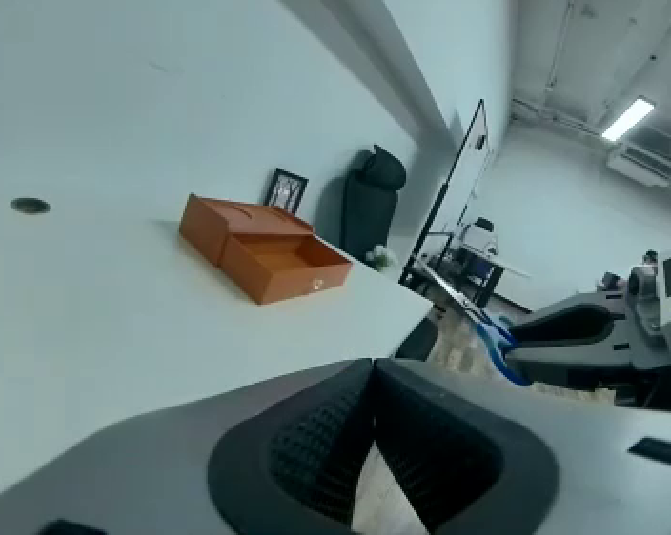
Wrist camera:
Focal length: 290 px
Input: Can you estimate how far the orange box at pixel column 265, row 250 is from point column 601, row 265 (centimeters)? Reply in plain English.
Output: The distance separating point column 601, row 265 and the orange box at pixel column 265, row 250 is roughly 581 cm.
Input: Can you tell me whether point column 410, row 231 or the orange box at pixel column 265, row 250 is closer to the camera? Reply in plain English.
Output: Between point column 410, row 231 and the orange box at pixel column 265, row 250, the one more in the foreground is the orange box at pixel column 265, row 250.
Input: Between point column 239, row 328 and point column 149, row 21, what's the distance (centimeters)? Reply in plain English.
Output: The estimated distance from point column 149, row 21 to point column 239, row 328 is 62 cm.
Input: Point column 603, row 265 — depth (centimeters)? Reply in plain English.
Output: From the lens, point column 603, row 265 is about 386 cm away.
